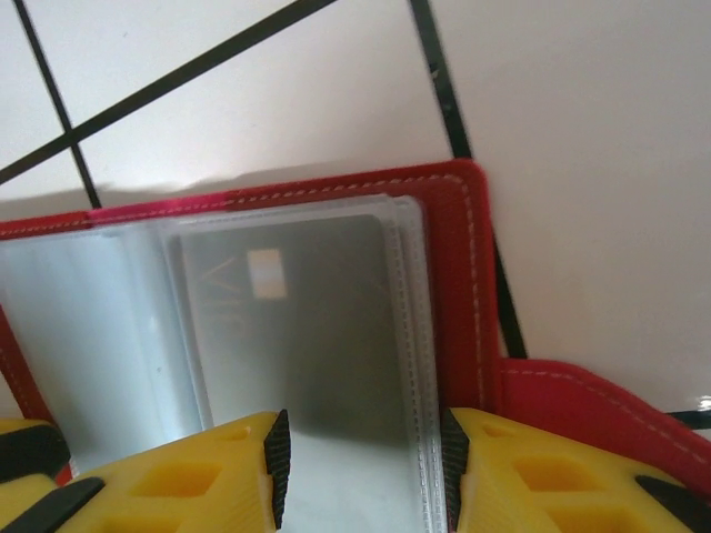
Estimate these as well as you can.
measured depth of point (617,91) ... 7.5cm
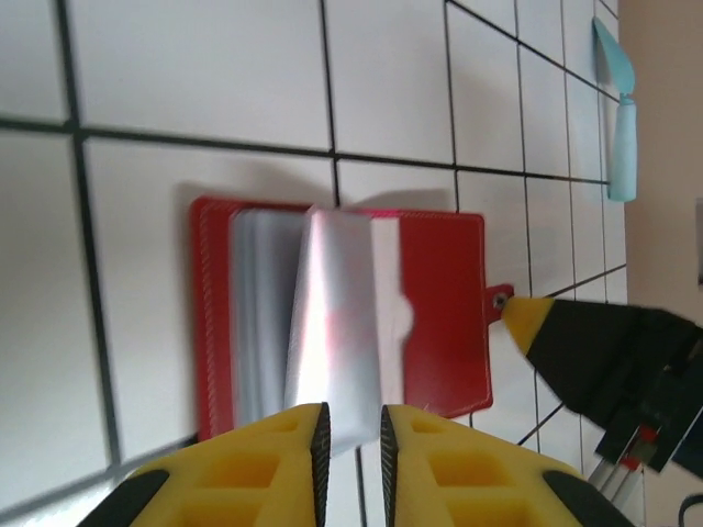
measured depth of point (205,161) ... 14.9cm
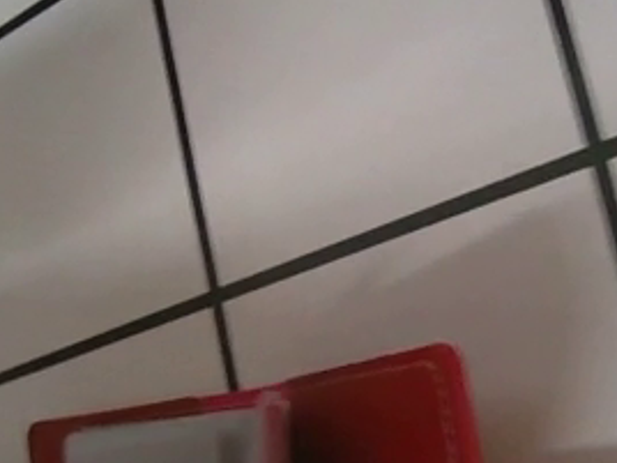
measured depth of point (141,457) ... 21.6cm
